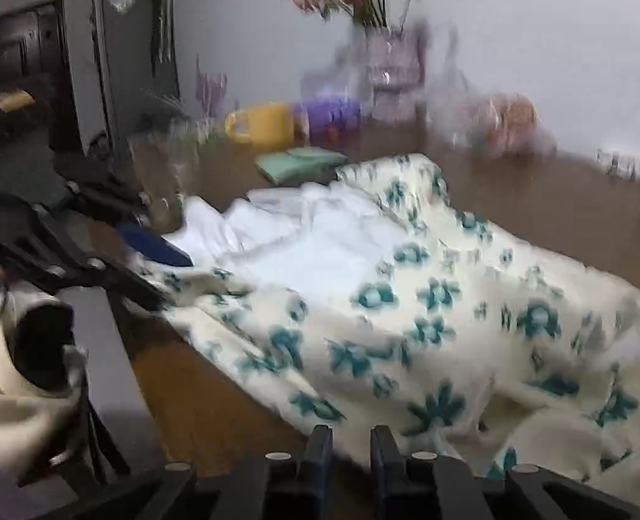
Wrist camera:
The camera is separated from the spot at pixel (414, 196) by 0.435 meters.
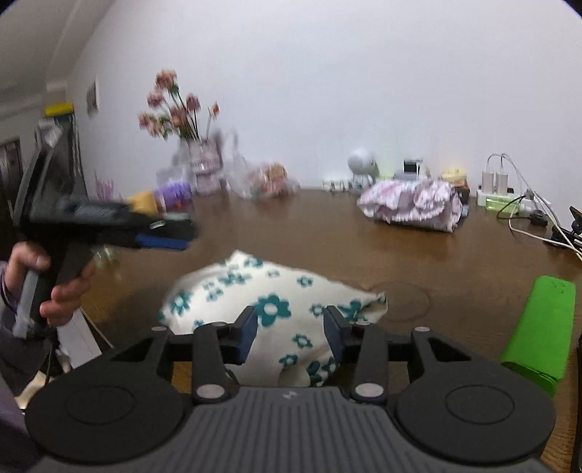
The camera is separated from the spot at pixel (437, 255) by 0.362 meters.
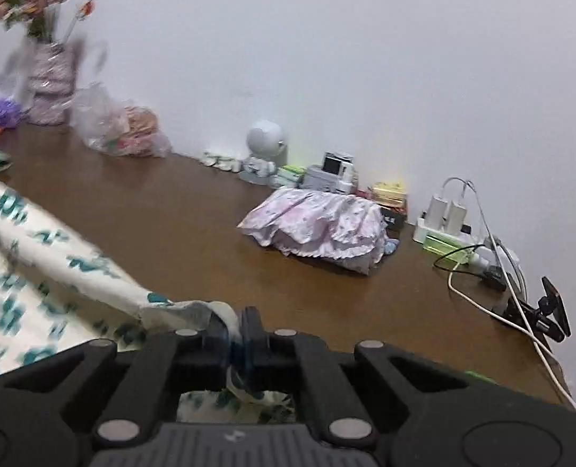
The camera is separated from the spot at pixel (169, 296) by 0.370 meters.
